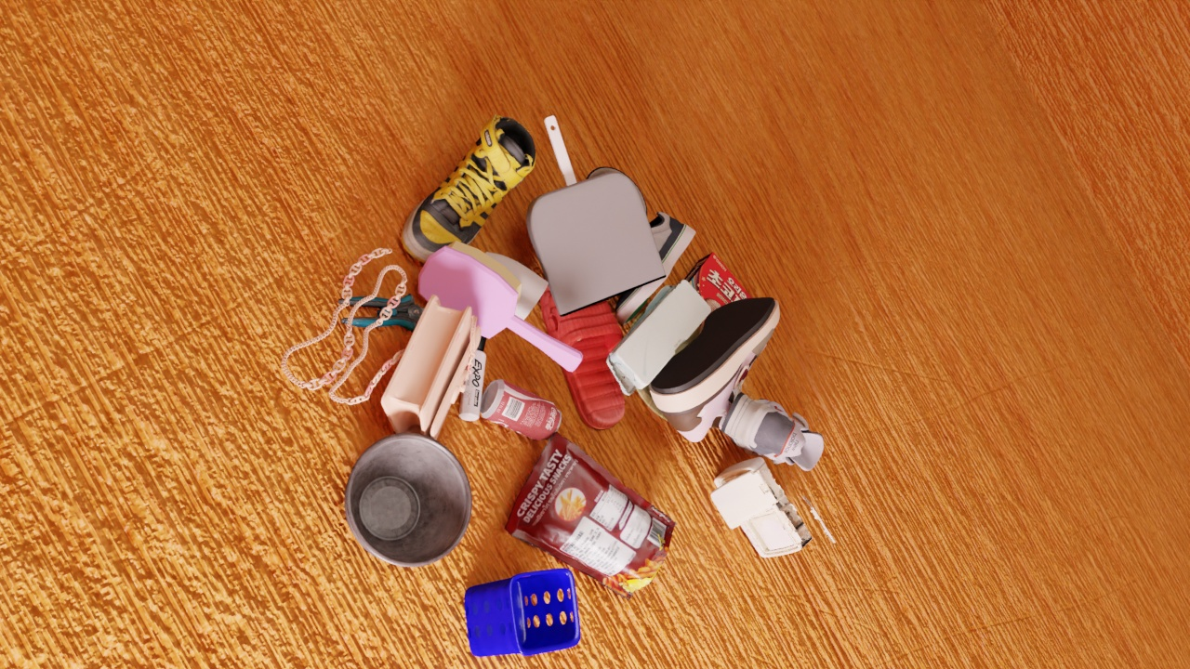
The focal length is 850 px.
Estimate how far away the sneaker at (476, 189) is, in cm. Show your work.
Edge pixels: (525, 129), (414, 258)
True span across the view ≈ 22.5 cm
Apparent span = sqrt((525 - 414)^2 + (258 - 129)^2) = 170 px
Depth = focal length * true span / apparent span = 850 * 22.5 / 170 = 112.5 cm
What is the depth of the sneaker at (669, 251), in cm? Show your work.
Edge pixels: (682, 223), (618, 320)
True span across the view ≈ 17.6 cm
Apparent span = sqrt((682 - 618)^2 + (320 - 223)^2) = 116 px
Depth = focal length * true span / apparent span = 850 * 17.6 / 116 = 129.0 cm
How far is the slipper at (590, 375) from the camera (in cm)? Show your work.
Edge pixels: (548, 290), (602, 430)
True span across the view ≈ 20.8 cm
Apparent span = sqrt((602 - 548)^2 + (430 - 290)^2) = 150 px
Depth = focal length * true span / apparent span = 850 * 20.8 / 150 = 117.9 cm
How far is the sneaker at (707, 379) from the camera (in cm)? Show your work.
Edge pixels: (774, 299), (667, 422)
True span across the view ≈ 24.0 cm
Apparent span = sqrt((774 - 667)^2 + (422 - 299)^2) = 163 px
Depth = focal length * true span / apparent span = 850 * 24.0 / 163 = 125.2 cm
